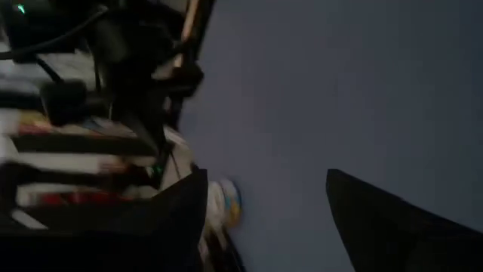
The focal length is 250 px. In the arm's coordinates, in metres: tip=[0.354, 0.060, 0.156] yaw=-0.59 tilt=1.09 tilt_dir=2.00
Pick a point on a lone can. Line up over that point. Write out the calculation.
Lone can: at (225, 203)
Going straight down, the gripper lands at: (433, 173)
Gap right in the picture ≈ -0.274 m
Gap up in the picture ≈ -0.052 m
Picture right, in the arm's axes = (cos(yaw), sin(yaw)) = (cos(-0.59), sin(-0.59)) = (0.831, -0.556)
Picture up, in the arm's axes = (-sin(yaw), cos(yaw)) = (0.556, 0.831)
Move = gap right × picture right + gap up × picture up = -0.274 × (0.831, -0.556) + (-0.052) × (0.556, 0.831) = (-0.257, 0.109) m
New position = tip + move = (0.354, 0.060) + (-0.257, 0.109) = (0.097, 0.169) m
Length of the move = √((-0.257)² + 0.109²) = 0.279 m
Lined up already (within 0.02 m)? 0.279 ≥ 0.02, so no
